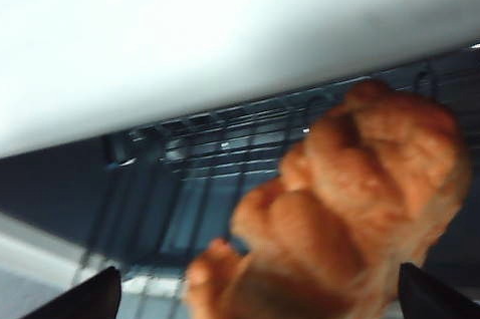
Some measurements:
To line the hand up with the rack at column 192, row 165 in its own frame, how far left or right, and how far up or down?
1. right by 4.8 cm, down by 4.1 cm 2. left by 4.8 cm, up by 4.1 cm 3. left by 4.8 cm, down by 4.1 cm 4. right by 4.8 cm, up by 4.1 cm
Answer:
3.
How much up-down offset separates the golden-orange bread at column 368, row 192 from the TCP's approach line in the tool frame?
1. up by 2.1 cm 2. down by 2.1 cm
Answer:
1.
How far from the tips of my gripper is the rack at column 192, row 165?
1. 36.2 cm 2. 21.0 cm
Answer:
2.
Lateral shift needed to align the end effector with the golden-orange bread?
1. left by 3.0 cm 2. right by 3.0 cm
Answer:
2.
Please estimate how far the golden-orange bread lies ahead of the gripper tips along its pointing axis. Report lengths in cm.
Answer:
1.2 cm
